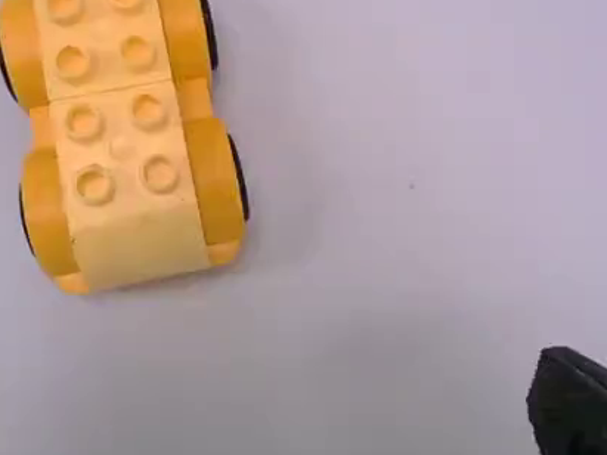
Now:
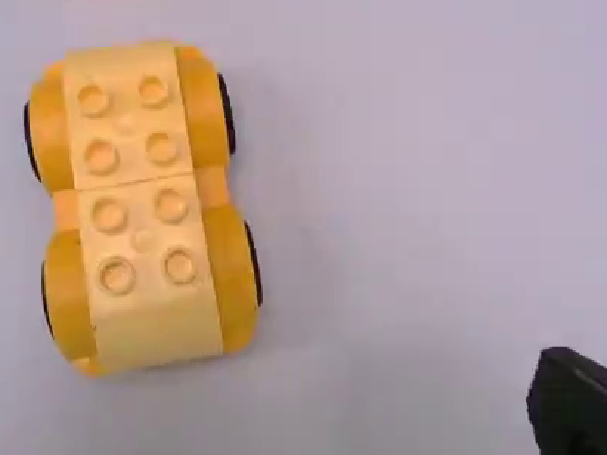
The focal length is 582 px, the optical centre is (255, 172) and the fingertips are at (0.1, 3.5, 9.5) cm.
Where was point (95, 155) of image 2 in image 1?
[67, 62]
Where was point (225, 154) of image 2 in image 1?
[206, 66]
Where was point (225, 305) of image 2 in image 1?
[208, 216]
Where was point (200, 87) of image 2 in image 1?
out of view
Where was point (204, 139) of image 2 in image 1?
[184, 51]
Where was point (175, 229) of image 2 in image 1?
[154, 136]
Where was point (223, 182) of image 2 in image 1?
[205, 94]
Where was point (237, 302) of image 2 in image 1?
[221, 214]
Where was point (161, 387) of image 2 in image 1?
[148, 308]
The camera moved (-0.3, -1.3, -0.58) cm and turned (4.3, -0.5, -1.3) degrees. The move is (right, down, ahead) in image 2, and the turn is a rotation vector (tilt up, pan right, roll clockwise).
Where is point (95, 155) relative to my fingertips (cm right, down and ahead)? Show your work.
Same point in image 1: (67, 62)
Lens distortion: small
Corrected for the turn = (67, 62) rotated by (-4.3, 0.5, 1.3) degrees = (77, 103)
Shift in y = 103 − 155 = -52 px
Pixels from centre = 103 − 172 = -69 px
Depth = (focal length × move down − pixels from centre × move ahead) / shift = (582 × (-1.3) − (-69) × (-0.58)) / (-52) = (-756.6 − 40.02) / (-52) = -796.62 / (-52) = 15.3 cm
Right of the camera = (x − centre x) × depth / focal length = (95 − 255) × 15.3 / 582 = -4.2 cm
Down from the camera = (y − centre y) × depth / focal length = (155 − 172) × 15.3 / 582 = -0.4 cm
Offset = (right, down, depth) − fingertips = (-4.2, -0.4, 15.3) − (0.1, 3.5, 9.5) = (-4.3, -3.9, 5.8) cm
Between the fingers? no
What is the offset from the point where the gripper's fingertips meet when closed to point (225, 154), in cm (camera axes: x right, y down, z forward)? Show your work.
Same point in image 1: (206, 66)
Lens distortion: small
Corrected for the turn = (206, 66) rotated by (-4.3, 0.5, 1.3) degrees = (214, 110)
Shift in y = 110 − 154 = -44 px
Pixels from centre = 110 − 172 = -62 px
Depth = (focal length × move down − pixels from centre × move ahead) / shift = (582 × (-1.3) − (-62) × (-0.58)) / (-44) = (-756.6 − 35.96) / (-44) = -792.56 / (-44) = 18.0 cm
Right of the camera = (x − centre x) × depth / focal length = (225 − 255) × 18.0 / 582 = -0.9 cm
Down from the camera = (y − centre y) × depth / focal length = (154 − 172) × 18.0 / 582 = -0.6 cm
Offset = (right, down, depth) − fingertips = (-0.9, -0.6, 18.0) − (0.1, 3.5, 9.5) = (-1.0, -4.1, 8.5) cm
Between the fingers? no
